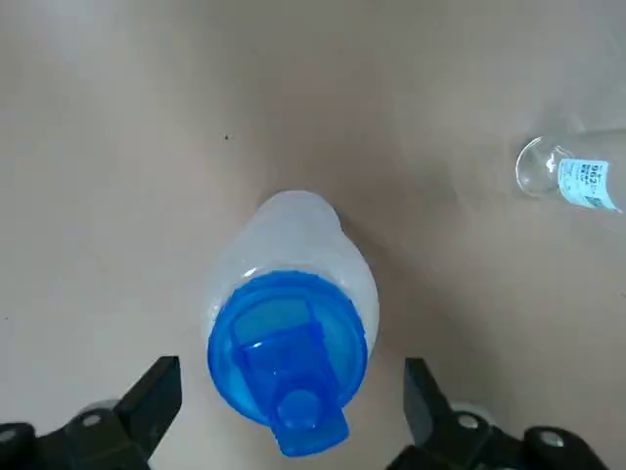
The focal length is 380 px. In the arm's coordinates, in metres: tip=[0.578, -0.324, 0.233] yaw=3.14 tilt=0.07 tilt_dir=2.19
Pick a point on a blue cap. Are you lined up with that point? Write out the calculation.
Blue cap: pixel (286, 355)
Spot straight below the gripper: (294, 363)
Offset right in the image: about -0.003 m
Offset up in the image: about 0.013 m
Image right, in the arm's axes = (cos(yaw), sin(yaw)) = (cos(3.14), sin(3.14)) = (-1.000, 0.002)
Image up, in the arm's axes = (-sin(yaw), cos(yaw)) = (-0.002, -1.000)
Move = offset right * image right + offset up * image up = -0.003 * (-1.000, 0.002) + 0.013 * (-0.002, -1.000) = (0.003, -0.013) m
Target = tip + move = (0.578, -0.324) + (0.003, -0.013) = (0.581, -0.337) m
Length of the move = sqrt(0.003^2 + (-0.013)^2) = 0.013 m
Lined up (within 0.02 m)? 0.013 < 0.02, so yes
